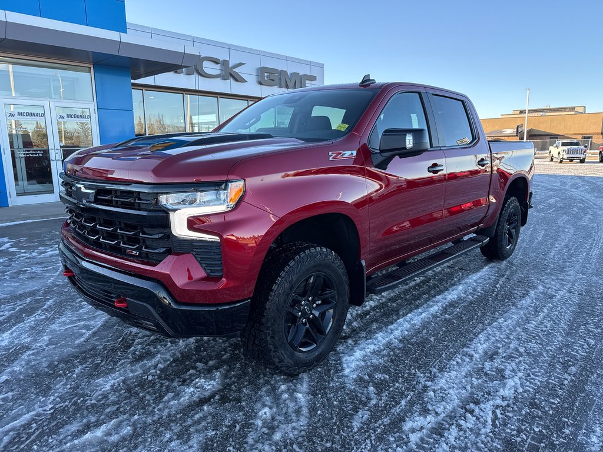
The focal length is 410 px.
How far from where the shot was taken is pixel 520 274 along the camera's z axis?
474cm

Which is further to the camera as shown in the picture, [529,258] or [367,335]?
[529,258]

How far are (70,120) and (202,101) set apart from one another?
22.3 ft

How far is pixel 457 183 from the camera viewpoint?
3912 mm

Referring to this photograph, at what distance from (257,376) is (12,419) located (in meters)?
1.34

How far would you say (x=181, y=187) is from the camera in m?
2.13

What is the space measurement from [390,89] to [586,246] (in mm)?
4424

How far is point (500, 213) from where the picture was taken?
16.5 ft

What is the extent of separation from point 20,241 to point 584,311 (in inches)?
283

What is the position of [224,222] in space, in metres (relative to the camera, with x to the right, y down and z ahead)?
(-0.40, -0.02, 2.14)

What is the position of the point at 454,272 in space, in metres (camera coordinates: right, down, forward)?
(1.78, 0.54, 4.82)

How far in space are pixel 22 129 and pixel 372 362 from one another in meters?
10.6

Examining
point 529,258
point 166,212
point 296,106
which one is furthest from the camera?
point 529,258

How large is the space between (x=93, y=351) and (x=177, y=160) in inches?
65.1

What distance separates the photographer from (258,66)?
1747 centimetres

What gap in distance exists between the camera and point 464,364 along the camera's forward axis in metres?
2.78

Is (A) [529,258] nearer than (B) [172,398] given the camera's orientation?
No

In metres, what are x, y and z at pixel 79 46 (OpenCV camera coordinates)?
(-4.88, -3.96, 9.13)

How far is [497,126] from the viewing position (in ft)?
215

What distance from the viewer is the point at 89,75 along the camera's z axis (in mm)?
10789

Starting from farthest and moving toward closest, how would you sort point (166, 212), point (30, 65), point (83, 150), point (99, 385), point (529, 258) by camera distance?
point (30, 65) > point (529, 258) > point (83, 150) > point (99, 385) > point (166, 212)

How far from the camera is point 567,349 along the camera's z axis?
2.99m

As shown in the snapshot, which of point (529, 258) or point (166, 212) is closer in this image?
point (166, 212)
